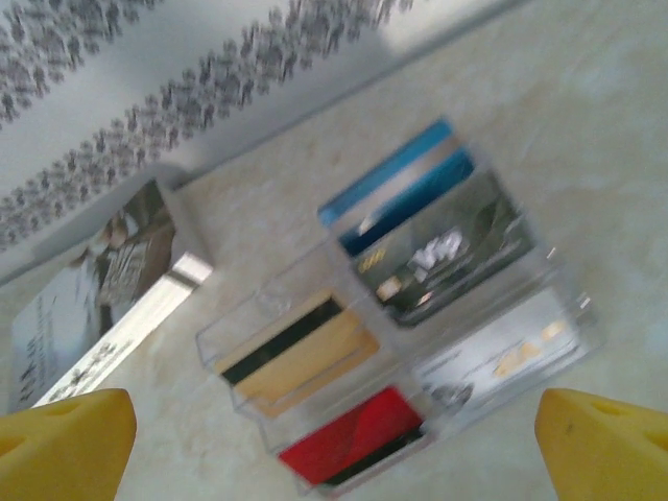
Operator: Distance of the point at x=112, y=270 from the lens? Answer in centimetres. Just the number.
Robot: 46.1
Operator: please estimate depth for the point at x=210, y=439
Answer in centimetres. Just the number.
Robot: 33.7
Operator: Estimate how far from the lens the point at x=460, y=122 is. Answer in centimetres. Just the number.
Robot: 35.5
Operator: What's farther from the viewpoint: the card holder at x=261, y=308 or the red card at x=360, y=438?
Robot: card holder
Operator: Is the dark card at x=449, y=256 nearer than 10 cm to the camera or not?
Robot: no
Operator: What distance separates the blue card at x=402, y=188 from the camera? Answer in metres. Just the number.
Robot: 0.221
